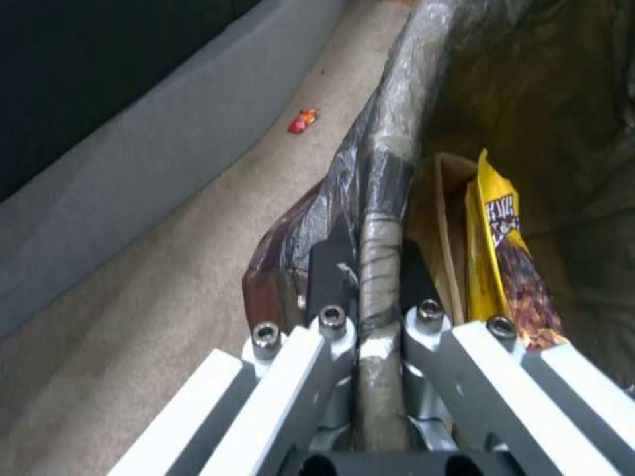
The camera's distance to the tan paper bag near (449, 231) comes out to 208 mm.
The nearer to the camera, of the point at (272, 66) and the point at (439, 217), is the point at (439, 217).
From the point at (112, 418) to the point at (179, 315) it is 129 mm.
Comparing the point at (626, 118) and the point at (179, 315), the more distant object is the point at (179, 315).
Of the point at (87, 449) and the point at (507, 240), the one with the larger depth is the point at (87, 449).
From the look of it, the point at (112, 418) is 414 mm from the camera.
